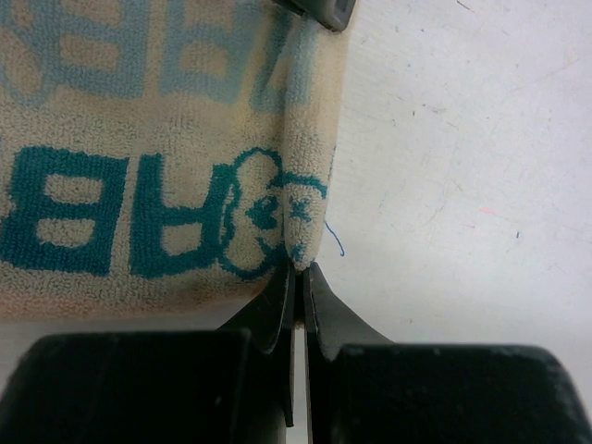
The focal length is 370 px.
Query: Straight-line distance, point (152, 108) to point (377, 210)? [millimeters] A rough figure will do. Tell me briefly.
Result: From point (152, 108) to point (377, 210) it is 117 mm.
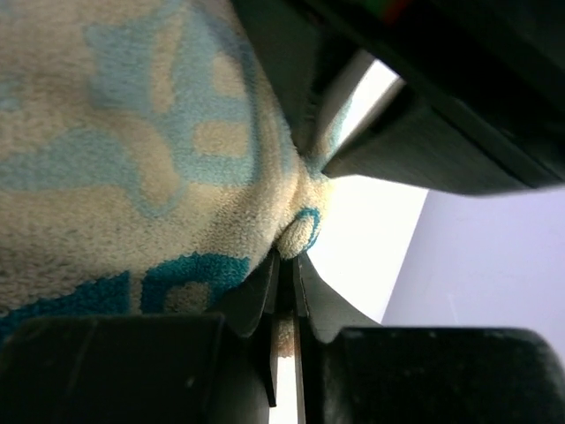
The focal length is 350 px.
Query: Straight-line distance, point (88, 245) to point (214, 146)? [millimeters] A rough figure will do. Tell me briefly.
Result: From point (88, 245) to point (214, 146) it is 39 mm.
